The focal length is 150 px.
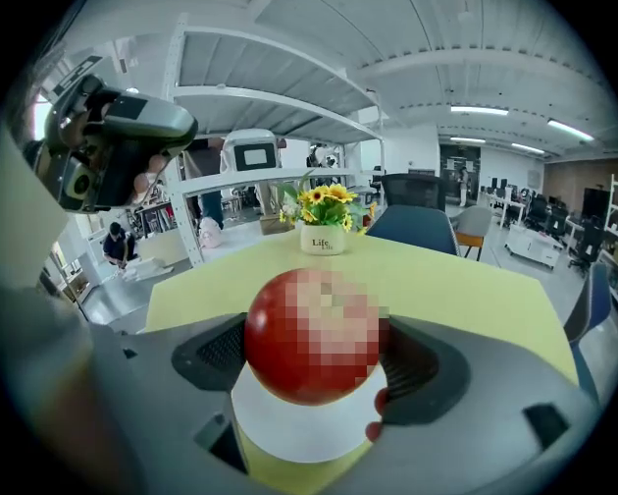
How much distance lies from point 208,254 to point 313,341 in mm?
833

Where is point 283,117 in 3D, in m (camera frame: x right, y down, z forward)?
(-0.188, -0.926, 0.834)

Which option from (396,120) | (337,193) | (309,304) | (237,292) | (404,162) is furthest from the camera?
(404,162)

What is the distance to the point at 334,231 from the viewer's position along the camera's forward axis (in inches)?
13.51

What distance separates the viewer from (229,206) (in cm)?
505.0

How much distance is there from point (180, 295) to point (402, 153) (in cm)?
587.2

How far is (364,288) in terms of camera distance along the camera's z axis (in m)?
0.248

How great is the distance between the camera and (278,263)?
355 millimetres

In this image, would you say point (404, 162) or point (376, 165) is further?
point (376, 165)

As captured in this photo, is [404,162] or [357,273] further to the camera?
[404,162]

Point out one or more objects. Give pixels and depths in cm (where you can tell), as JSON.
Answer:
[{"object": "apple", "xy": [309, 336], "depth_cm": 5.7}, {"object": "plate", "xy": [298, 433]}]

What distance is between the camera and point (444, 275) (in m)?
0.241

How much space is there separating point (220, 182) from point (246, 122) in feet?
2.210

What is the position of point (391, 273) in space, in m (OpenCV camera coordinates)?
(0.169, 0.054, 0.276)

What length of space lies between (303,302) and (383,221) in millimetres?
713

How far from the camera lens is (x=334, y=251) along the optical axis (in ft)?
1.185

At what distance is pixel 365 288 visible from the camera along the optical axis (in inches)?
9.79

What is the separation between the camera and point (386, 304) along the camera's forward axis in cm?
20.8
